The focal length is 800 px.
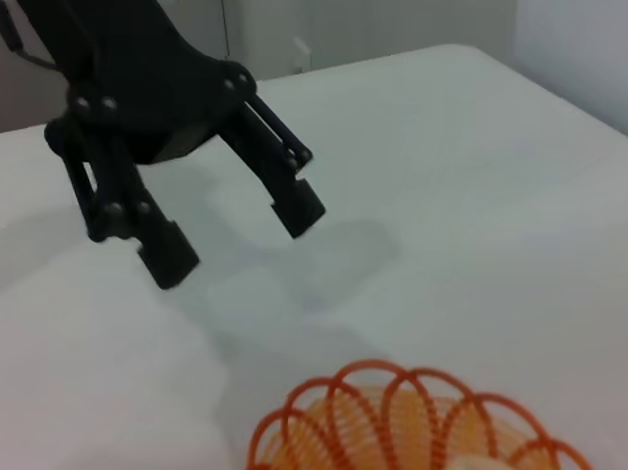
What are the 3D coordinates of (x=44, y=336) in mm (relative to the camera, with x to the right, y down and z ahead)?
(-155, 58, 470)

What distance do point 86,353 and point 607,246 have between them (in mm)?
336

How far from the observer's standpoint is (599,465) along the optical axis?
38.8cm

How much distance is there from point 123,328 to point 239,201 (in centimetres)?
15.1

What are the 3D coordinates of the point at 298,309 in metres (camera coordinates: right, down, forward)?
(-0.010, 0.045, 0.488)

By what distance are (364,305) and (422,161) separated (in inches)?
7.28

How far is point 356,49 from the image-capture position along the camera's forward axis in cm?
124.4

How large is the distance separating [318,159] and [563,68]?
29.5cm

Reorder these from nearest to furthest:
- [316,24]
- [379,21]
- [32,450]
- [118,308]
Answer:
1. [32,450]
2. [118,308]
3. [379,21]
4. [316,24]

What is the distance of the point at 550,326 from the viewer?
473 millimetres

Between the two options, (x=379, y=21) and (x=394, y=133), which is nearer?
(x=394, y=133)

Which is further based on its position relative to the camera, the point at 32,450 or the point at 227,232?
the point at 227,232

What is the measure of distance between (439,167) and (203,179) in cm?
18.3

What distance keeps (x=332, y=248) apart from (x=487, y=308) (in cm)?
11.1

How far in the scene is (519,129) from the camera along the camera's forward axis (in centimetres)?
67.7

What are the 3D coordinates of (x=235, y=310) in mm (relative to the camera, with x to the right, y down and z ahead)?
(-47, 46, 487)

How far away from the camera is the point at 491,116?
699 millimetres

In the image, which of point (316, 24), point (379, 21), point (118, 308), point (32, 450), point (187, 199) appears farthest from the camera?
point (316, 24)

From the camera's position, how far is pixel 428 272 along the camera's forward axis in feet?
1.70

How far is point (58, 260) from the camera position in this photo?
0.53 meters

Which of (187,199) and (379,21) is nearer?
(187,199)

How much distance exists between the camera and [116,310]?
488 mm

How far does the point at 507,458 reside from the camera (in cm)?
32.7
